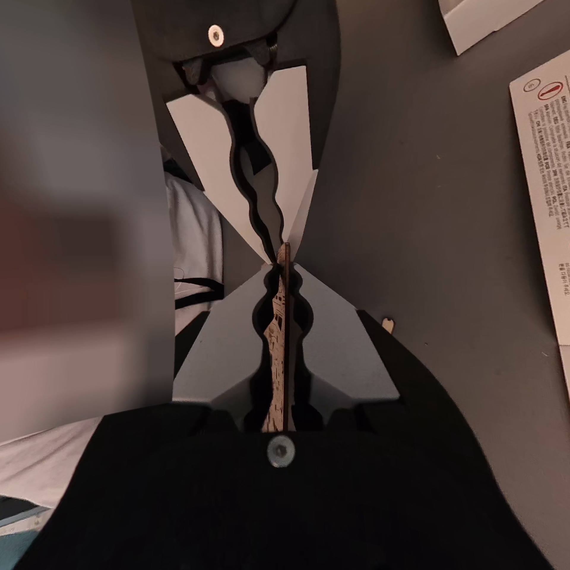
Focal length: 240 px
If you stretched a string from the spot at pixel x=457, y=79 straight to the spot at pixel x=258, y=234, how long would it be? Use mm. 168 millimetres
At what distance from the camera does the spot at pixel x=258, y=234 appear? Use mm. 145 millimetres
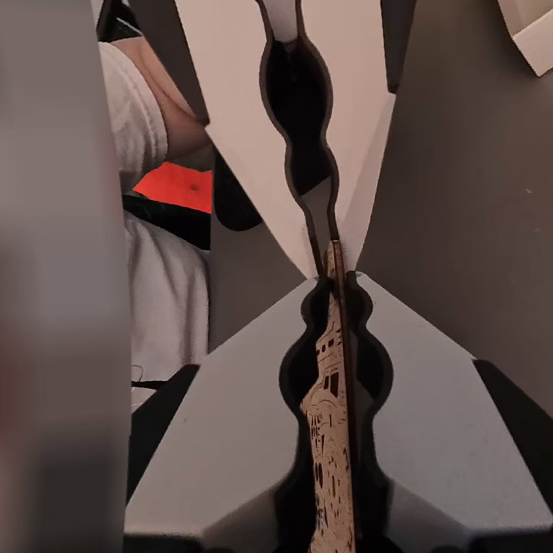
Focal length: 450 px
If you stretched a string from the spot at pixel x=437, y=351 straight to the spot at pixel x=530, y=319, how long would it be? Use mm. 133 millimetres
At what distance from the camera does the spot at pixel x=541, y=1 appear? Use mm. 235 millimetres
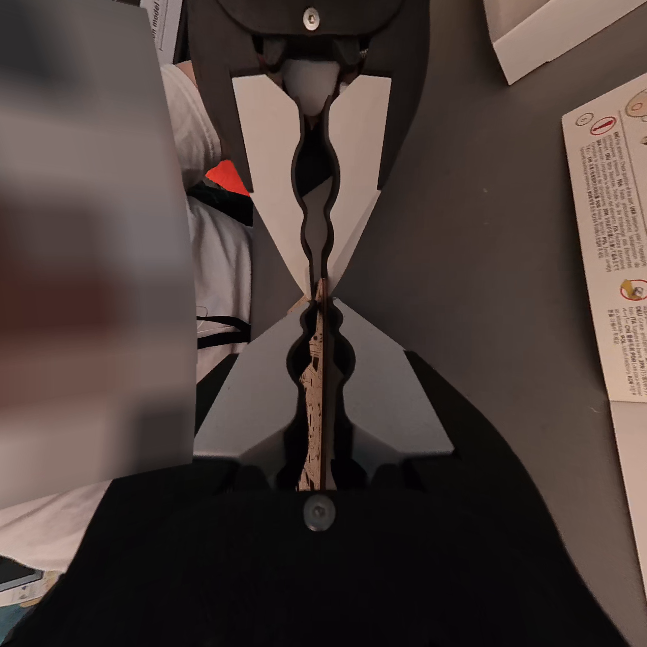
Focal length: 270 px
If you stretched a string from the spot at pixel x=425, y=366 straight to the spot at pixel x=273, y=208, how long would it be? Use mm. 99 millimetres
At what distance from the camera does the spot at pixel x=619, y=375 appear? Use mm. 118 millimetres
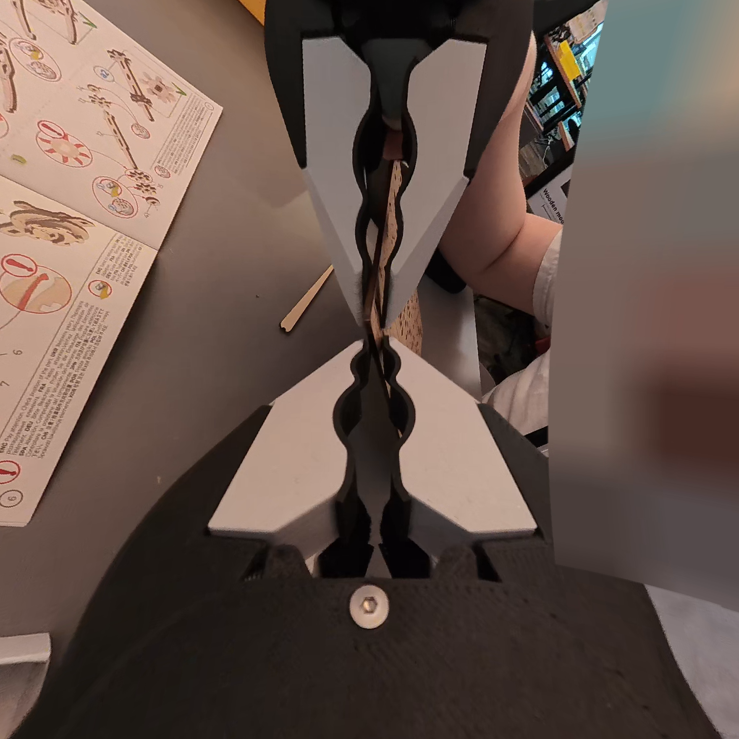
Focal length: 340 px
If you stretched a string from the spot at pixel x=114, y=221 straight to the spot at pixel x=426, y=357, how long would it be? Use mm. 270 millimetres
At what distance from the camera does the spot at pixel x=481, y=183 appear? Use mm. 308 millimetres
